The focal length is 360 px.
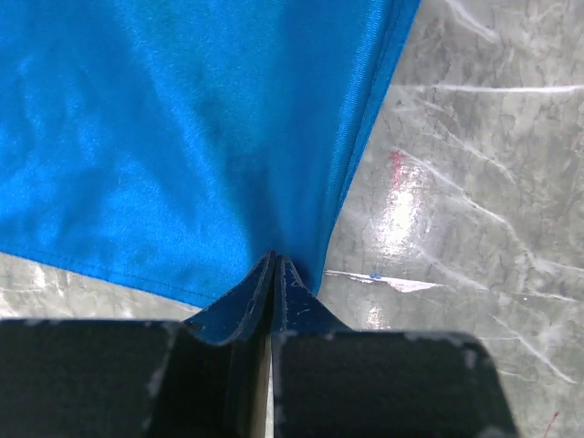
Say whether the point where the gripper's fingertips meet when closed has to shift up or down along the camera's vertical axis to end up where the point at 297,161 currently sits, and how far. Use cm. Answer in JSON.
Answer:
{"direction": "up", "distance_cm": 4.1}

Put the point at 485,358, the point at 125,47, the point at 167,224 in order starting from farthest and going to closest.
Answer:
the point at 167,224
the point at 125,47
the point at 485,358

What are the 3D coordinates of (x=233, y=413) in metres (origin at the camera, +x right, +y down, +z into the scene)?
(-0.010, 0.033, 0.061)

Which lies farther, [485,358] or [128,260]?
[128,260]

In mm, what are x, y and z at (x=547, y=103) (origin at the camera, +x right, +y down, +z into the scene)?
(94, -43, 129)

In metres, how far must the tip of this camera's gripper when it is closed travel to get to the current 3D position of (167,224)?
0.050

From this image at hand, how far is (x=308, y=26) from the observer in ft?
0.408

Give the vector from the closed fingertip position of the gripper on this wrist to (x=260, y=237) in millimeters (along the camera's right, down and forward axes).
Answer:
(-7, -11, 0)

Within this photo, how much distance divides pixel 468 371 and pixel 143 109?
14.2 centimetres

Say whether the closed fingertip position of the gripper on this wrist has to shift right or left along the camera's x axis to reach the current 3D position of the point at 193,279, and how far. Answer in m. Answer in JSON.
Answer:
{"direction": "left", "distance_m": 0.037}

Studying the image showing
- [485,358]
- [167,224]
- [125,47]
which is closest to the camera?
[485,358]

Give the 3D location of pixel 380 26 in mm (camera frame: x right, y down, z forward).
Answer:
(31, -67, 122)

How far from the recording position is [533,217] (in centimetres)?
14.2

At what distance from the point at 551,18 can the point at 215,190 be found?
135 mm

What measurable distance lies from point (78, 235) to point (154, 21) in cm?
9.5

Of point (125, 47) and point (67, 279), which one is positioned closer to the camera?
point (125, 47)

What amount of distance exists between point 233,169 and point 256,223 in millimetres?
24

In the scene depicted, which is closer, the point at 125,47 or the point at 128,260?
the point at 125,47

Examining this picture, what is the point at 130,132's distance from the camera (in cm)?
14.2

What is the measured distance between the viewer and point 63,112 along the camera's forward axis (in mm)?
142

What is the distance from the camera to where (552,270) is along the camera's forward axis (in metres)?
0.147

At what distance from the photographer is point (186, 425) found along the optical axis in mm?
40

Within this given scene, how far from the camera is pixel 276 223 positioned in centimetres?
14.6

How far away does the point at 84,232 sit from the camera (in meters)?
0.156

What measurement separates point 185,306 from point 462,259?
0.409 ft

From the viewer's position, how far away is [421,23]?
0.409 ft

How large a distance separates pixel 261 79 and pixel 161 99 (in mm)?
39
